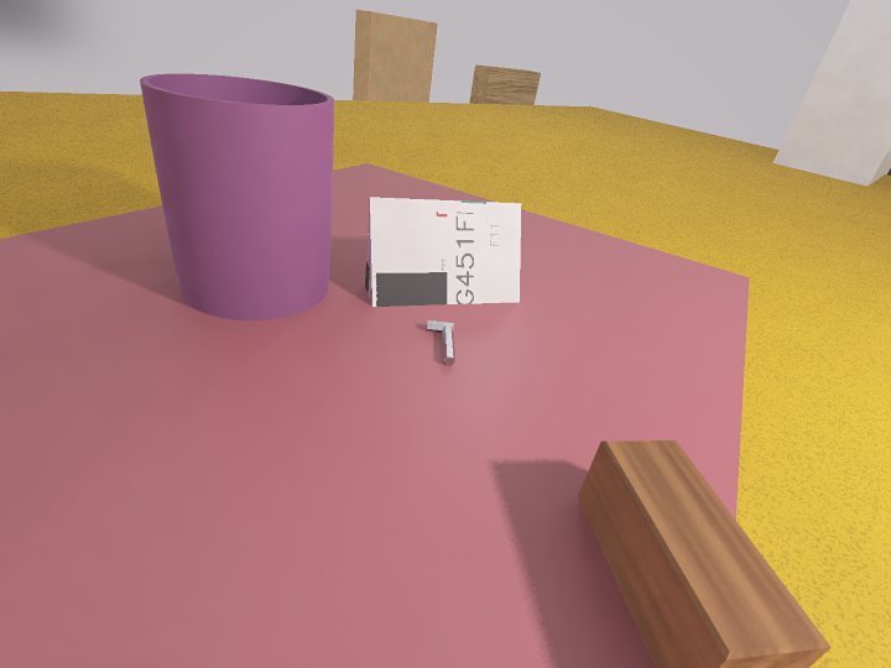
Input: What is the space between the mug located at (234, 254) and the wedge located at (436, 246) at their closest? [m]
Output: 0.021
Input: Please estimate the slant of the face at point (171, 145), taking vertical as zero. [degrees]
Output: 0
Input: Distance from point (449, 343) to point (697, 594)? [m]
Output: 0.160
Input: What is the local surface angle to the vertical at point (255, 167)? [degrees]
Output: 0
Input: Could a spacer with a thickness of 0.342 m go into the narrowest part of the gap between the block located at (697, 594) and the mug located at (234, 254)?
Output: nope
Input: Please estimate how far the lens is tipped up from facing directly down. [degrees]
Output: 58
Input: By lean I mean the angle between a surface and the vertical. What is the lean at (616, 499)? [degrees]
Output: 0
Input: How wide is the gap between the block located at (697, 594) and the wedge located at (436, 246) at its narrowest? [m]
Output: 0.153
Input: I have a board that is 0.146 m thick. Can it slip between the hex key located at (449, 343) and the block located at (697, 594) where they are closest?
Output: nope
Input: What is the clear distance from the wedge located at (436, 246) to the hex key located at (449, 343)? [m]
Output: 0.025
